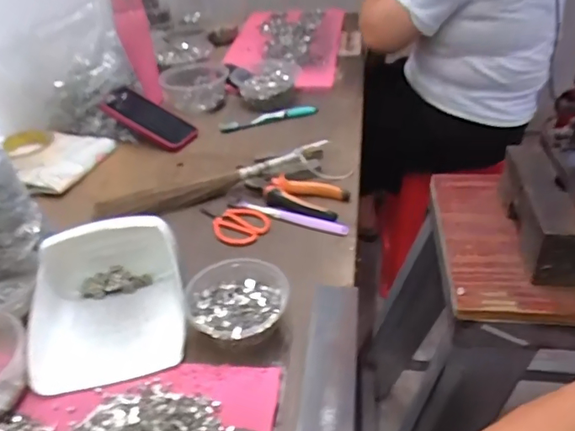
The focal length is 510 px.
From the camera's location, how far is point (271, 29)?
136.9 cm

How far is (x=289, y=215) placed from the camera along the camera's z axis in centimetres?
69.9

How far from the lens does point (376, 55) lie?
1387 millimetres

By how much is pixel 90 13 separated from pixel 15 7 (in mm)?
117

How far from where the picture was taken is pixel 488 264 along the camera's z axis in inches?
25.93

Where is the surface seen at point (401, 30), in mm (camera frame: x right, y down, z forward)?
(280, -453, 1258)

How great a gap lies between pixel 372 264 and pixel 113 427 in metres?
1.24

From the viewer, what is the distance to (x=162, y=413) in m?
0.45

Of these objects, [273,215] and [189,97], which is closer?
[273,215]

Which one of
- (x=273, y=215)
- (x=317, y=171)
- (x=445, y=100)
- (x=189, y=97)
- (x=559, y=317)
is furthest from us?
(x=445, y=100)

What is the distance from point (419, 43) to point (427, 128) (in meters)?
0.21

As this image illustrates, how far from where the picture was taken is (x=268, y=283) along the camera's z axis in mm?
560

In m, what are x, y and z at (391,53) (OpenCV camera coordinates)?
(0.280, -0.439, 1.390)

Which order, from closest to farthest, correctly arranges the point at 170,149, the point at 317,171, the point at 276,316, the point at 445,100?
the point at 276,316
the point at 317,171
the point at 170,149
the point at 445,100

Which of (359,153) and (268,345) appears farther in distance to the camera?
(359,153)

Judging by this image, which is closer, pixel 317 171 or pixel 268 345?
pixel 268 345

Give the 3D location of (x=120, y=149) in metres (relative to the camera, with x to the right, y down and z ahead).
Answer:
(-0.286, -0.114, 0.882)

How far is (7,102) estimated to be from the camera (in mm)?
917

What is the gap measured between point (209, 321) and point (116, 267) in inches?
6.41

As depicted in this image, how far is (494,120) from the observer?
4.155 ft

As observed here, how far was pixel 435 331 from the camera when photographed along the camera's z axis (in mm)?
1094

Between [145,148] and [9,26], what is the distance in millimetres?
300

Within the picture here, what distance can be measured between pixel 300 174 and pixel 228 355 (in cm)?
34.4
